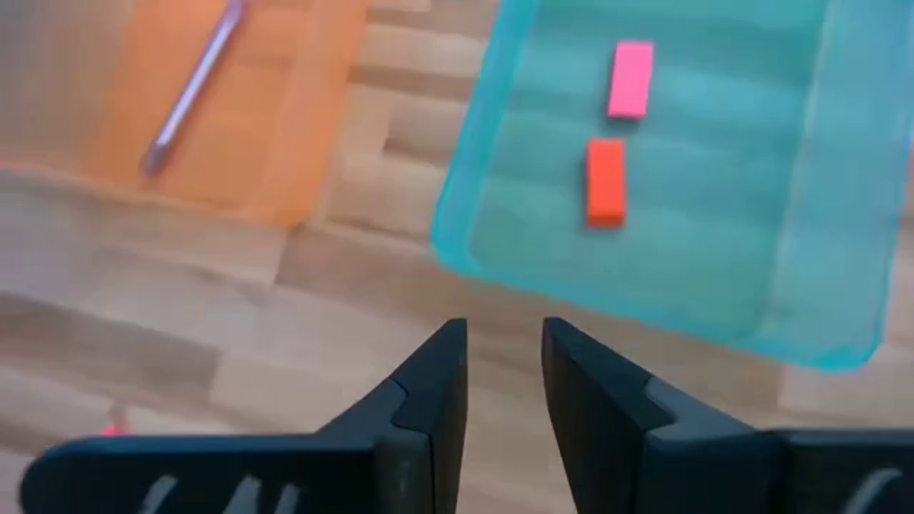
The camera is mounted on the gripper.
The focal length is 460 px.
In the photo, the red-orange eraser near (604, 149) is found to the right of the gripper.
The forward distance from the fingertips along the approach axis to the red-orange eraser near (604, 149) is 0.173 meters.
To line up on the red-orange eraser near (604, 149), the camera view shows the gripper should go up.
